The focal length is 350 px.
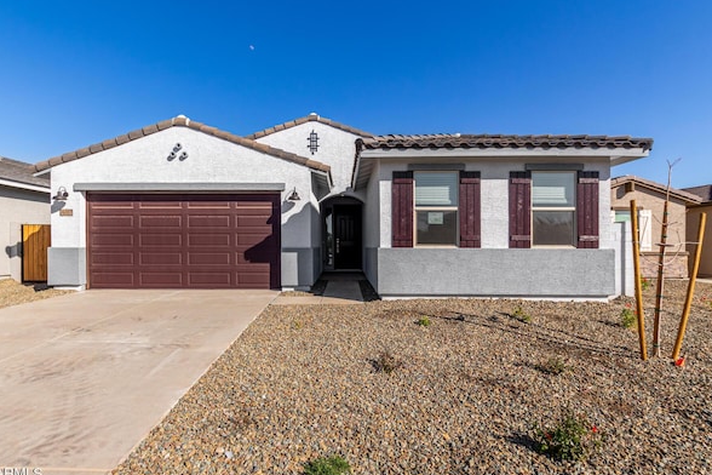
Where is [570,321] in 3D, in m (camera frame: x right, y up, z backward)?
(3.56, -1.40, -5.87)

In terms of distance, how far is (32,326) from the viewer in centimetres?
538

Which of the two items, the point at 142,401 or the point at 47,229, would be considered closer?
the point at 142,401

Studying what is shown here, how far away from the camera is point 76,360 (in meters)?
3.99

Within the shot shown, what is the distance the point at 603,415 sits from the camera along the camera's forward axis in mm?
2912

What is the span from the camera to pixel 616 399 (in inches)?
126

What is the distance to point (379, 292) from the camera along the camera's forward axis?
749cm

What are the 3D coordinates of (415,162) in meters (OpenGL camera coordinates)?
(1.28, 1.60, -7.48)

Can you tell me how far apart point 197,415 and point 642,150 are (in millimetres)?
8866

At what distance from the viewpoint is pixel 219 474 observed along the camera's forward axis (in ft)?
6.99

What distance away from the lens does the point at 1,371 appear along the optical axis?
12.0ft

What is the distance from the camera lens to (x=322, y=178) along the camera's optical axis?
1005 centimetres

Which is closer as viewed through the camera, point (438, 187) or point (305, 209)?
point (438, 187)

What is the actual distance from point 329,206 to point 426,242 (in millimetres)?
6913

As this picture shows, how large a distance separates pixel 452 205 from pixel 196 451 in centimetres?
646

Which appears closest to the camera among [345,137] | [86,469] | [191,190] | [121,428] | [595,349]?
[86,469]

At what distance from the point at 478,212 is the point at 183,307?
6452 millimetres

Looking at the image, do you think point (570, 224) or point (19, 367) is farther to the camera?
point (570, 224)

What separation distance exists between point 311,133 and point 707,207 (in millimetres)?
14675

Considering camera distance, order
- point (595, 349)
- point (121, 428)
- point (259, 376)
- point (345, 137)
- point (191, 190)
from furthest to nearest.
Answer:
point (345, 137) > point (191, 190) > point (595, 349) > point (259, 376) > point (121, 428)

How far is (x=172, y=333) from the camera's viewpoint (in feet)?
16.8

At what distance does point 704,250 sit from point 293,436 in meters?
16.7

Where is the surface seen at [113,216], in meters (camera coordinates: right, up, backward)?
(-6.48, 0.57, -8.98)
